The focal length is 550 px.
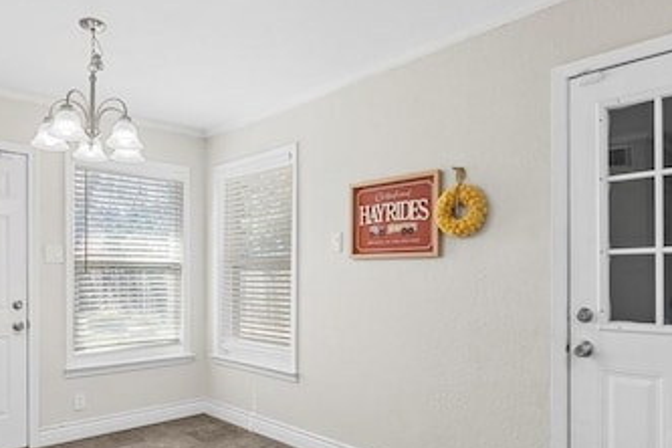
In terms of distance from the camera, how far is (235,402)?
427 cm

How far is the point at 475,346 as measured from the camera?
9.34 feet

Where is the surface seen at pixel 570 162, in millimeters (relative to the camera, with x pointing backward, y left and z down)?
(-2611, -1022, -259)

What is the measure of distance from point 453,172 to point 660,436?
1512 millimetres

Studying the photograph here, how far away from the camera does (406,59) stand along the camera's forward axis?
10.8 ft

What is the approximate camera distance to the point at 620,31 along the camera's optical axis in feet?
8.33

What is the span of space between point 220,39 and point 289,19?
426 millimetres

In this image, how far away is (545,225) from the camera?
2.65m

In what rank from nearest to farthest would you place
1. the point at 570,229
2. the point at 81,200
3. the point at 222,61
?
the point at 570,229 → the point at 222,61 → the point at 81,200

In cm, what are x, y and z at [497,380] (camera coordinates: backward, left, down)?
(-274, -78, 78)

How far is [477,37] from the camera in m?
2.98

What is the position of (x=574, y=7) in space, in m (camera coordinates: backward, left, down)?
(-2.67, -1.03, -0.94)

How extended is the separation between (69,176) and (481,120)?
2808 millimetres

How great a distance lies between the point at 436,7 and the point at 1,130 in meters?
2.86

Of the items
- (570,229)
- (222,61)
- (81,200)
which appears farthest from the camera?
(81,200)

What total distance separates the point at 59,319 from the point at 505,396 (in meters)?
3.00

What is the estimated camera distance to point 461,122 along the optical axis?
301 cm

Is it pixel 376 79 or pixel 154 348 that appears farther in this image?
pixel 154 348

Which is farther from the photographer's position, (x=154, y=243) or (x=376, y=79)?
(x=154, y=243)

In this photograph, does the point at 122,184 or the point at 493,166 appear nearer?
the point at 493,166

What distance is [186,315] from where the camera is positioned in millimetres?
4473

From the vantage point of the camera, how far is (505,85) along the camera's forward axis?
285 cm

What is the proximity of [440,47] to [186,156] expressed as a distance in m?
2.37
